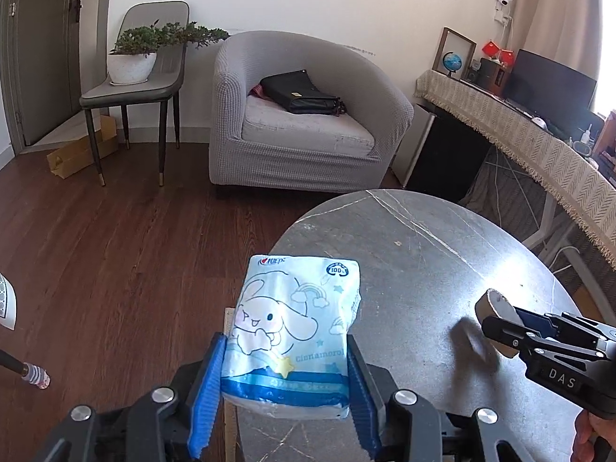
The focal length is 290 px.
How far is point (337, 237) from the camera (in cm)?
25.6
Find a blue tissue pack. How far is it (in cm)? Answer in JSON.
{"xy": [286, 358], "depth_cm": 10.7}
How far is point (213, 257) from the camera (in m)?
0.916
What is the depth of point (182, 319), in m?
0.744
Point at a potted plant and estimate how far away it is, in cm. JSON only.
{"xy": [132, 60], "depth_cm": 80.4}
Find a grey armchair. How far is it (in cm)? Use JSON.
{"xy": [260, 144], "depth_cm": 89.9}
